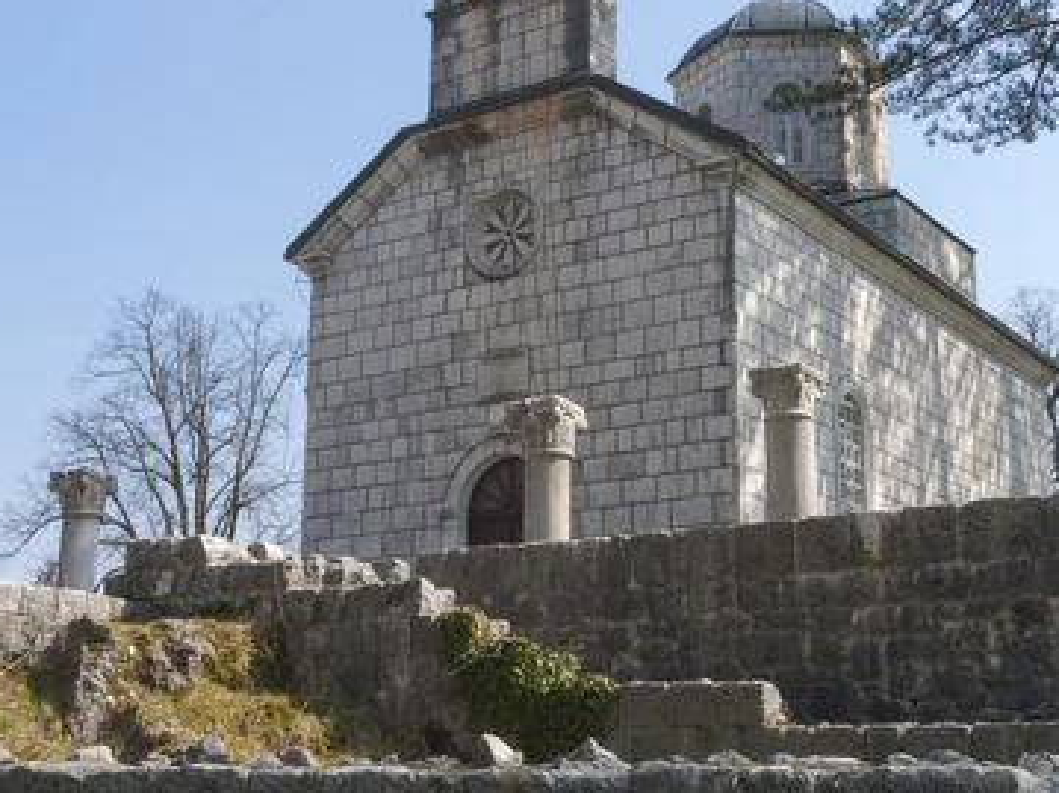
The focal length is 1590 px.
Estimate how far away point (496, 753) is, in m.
5.020
